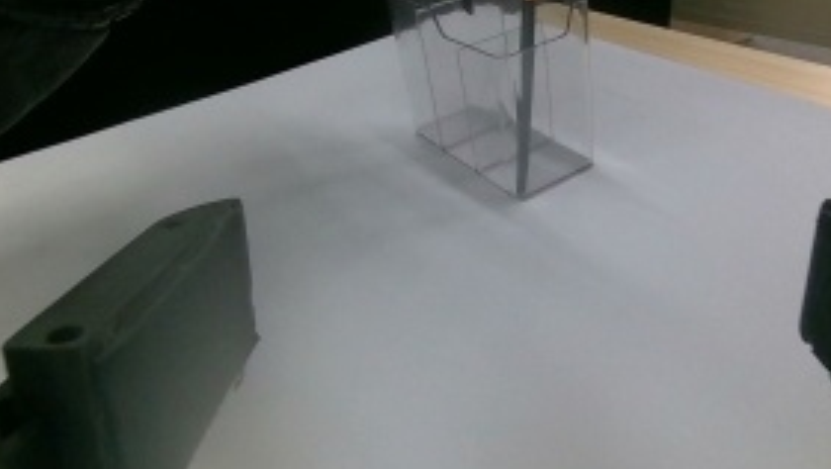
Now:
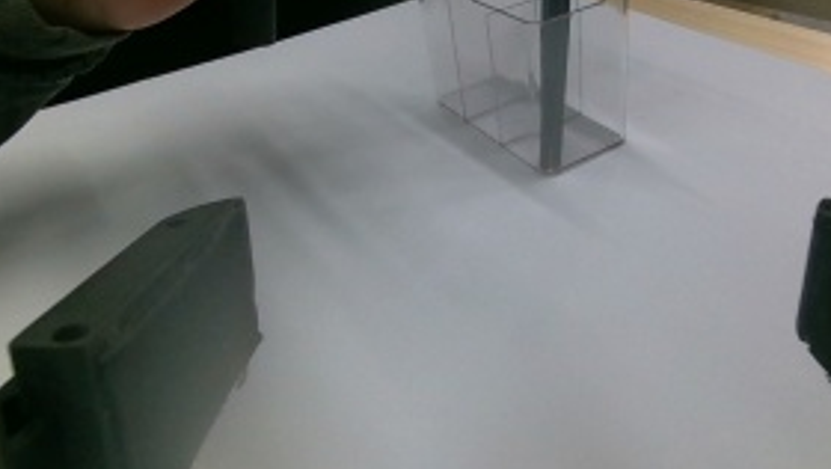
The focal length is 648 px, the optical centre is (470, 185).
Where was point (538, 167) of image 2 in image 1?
[513, 192]
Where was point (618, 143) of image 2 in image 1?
[587, 167]
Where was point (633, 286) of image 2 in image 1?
[601, 298]
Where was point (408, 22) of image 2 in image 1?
[384, 58]
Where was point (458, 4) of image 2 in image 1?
[431, 40]
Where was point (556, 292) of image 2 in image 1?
[529, 306]
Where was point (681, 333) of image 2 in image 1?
[644, 340]
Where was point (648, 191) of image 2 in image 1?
[615, 210]
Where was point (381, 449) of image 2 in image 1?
[367, 457]
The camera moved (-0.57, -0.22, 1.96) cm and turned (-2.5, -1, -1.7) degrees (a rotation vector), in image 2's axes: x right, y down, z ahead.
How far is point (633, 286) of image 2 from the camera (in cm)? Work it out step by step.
Same point in image 1: (601, 298)
Lens distortion: small
With the camera's turn undone = (601, 298) rotated by (2.5, 1, 1.7) degrees = (609, 273)
Shift in x = 609 − 633 = -24 px
Pixels from centre = 609 − 470 = 139 px
Depth = (focal length × move right − pixels from centre × move ahead) ÷ shift = (648 × (-0.57) − 139 × 1.96) ÷ (-24) = (-369.36 − 272.44) ÷ (-24) = -641.8 ÷ (-24) = 26.7 cm
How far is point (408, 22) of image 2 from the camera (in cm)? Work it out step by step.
Same point in image 1: (384, 58)
Lens distortion: small
With the camera's turn undone = (384, 58) rotated by (2.5, 1, 1.7) degrees = (399, 26)
Shift in x = 399 − 408 = -9 px, too small to triangulate
Depth by eye ≈ 57.8 cm
